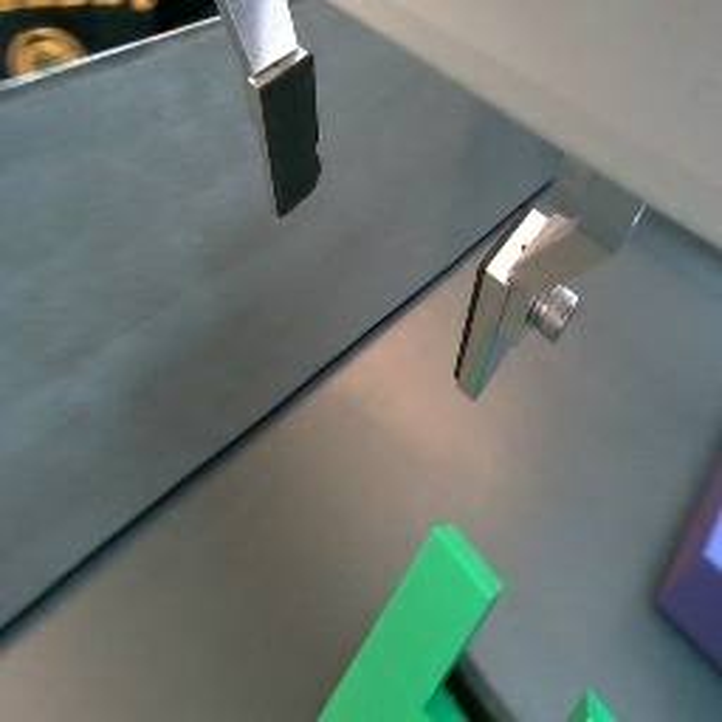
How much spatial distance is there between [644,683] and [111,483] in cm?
31.8

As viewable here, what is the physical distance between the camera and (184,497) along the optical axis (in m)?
0.29

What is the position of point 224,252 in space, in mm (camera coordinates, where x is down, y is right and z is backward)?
(-57, -91, -311)

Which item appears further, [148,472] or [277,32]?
[148,472]

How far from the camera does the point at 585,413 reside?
0.33 m

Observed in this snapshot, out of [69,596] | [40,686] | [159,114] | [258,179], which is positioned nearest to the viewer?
[40,686]

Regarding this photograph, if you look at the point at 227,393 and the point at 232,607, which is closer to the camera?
the point at 232,607

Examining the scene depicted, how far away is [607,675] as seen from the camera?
0.789 ft

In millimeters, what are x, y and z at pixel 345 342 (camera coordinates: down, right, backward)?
(-11, -6, -351)

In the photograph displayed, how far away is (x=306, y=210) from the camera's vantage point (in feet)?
1.13

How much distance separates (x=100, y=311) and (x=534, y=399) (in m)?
0.31

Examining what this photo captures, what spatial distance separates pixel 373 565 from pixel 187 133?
0.824 feet

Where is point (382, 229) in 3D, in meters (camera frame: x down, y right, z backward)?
(-0.084, 0.025, -0.376)

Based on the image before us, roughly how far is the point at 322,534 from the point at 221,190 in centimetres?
19.3

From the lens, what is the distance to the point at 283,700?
0.756ft

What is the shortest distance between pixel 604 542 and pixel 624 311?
0.18m

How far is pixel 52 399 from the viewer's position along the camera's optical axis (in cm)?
25.6

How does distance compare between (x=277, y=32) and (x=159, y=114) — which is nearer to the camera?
(x=277, y=32)

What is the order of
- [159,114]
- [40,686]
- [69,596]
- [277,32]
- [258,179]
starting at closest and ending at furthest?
[277,32], [40,686], [69,596], [159,114], [258,179]

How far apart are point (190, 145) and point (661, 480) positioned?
0.37 meters

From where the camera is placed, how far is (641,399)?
1.122 feet

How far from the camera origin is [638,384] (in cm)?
34.9

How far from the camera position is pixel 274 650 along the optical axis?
0.24 m
